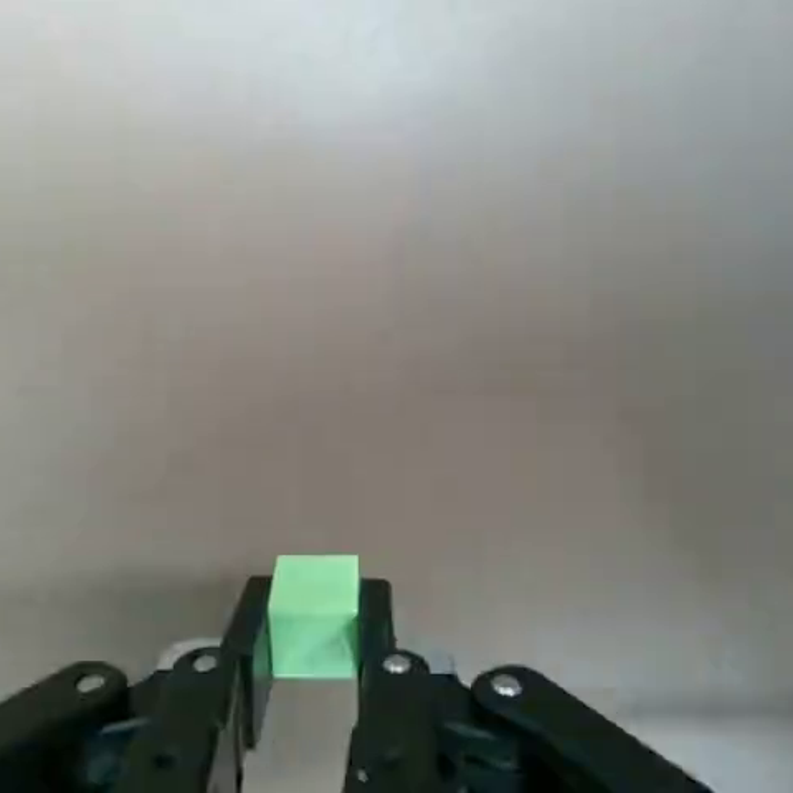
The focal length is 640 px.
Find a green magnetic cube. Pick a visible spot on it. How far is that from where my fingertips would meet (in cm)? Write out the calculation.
Where the fingertips would meet: at (320, 613), depth ~ 15.6 cm
Green magnetic cube: at (313, 607), depth ~ 13.3 cm
Forward = object depth - fingertip depth = 13.3 - 15.6 = -2.3 cm
Right of the fingertips ~ 0.0 cm
Down from the fingertips ~ -0.9 cm
Distance = sqrt(forward**2 + right**2 + down**2) = sqrt((-2.3)**2 + 0.0**2 + (-0.9)**2) = 2.5 cm
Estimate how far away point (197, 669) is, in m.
0.11
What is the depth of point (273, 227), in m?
0.25
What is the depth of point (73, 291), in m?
0.26
